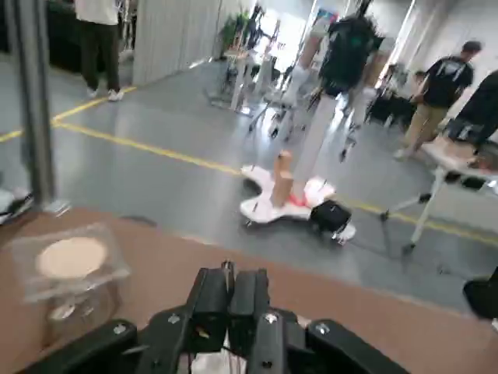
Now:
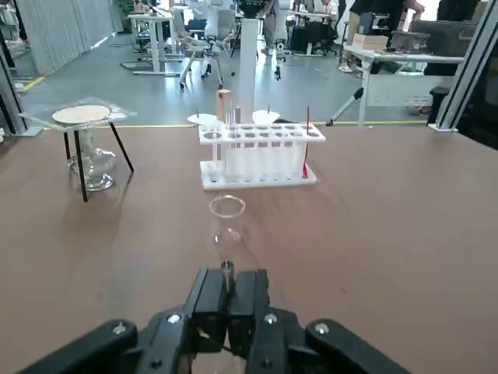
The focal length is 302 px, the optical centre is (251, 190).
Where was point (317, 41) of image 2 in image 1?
[399, 114]
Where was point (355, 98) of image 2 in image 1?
[420, 200]
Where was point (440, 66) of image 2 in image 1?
out of view
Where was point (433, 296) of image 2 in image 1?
out of view
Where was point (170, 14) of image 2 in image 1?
[262, 61]
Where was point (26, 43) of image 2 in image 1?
[132, 53]
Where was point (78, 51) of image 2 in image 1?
[174, 69]
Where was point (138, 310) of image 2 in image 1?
out of view
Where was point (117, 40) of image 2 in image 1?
[211, 65]
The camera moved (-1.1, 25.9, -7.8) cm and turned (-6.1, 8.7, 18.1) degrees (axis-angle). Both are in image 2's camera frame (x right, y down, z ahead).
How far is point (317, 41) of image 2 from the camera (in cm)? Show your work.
Same point in image 1: (399, 114)
Lens distortion: small
With the camera's turn undone = (399, 114) rotated by (6.1, -8.7, -18.1) degrees = (316, 49)
Parallax in y = 49 - 41 = 8 px, too small to triangulate
Estimated depth: about 653.6 cm
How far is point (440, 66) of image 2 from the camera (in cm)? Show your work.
Same point in image 1: out of view, so can't triangulate
Estimated depth: about 320.6 cm
